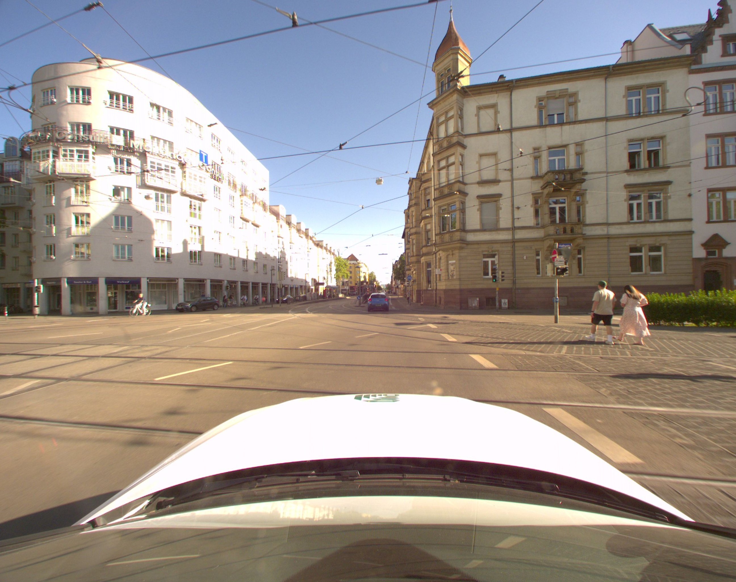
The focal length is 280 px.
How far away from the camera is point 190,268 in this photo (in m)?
30.2

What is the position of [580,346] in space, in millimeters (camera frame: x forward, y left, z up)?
(7936, -5973, -1625)

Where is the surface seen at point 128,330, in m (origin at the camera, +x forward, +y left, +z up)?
(13.81, 12.28, -2.02)

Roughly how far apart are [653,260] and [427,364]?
27.7 meters

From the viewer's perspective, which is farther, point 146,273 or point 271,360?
point 146,273

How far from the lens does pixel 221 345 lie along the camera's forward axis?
9.30 m

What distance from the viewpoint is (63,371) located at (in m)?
6.67

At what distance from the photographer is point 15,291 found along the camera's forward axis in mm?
37097

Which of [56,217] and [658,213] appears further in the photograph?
[56,217]

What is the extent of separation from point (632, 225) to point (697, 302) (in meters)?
12.2

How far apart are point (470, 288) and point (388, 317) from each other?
884 centimetres

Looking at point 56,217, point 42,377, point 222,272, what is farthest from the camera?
point 222,272

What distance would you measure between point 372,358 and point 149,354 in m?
6.74

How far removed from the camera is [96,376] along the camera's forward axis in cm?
625

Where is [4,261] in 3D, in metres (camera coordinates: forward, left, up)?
(34.37, 46.05, 3.43)

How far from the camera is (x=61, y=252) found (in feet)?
82.8

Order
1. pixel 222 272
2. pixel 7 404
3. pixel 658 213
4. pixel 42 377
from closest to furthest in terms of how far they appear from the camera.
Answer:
pixel 7 404
pixel 42 377
pixel 658 213
pixel 222 272

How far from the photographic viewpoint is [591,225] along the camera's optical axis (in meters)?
20.7

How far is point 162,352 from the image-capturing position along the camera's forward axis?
851cm

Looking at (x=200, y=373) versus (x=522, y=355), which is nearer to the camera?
(x=200, y=373)

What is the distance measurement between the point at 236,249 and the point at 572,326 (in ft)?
126

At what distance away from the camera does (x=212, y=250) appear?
1293 inches

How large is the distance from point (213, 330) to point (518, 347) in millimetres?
12696
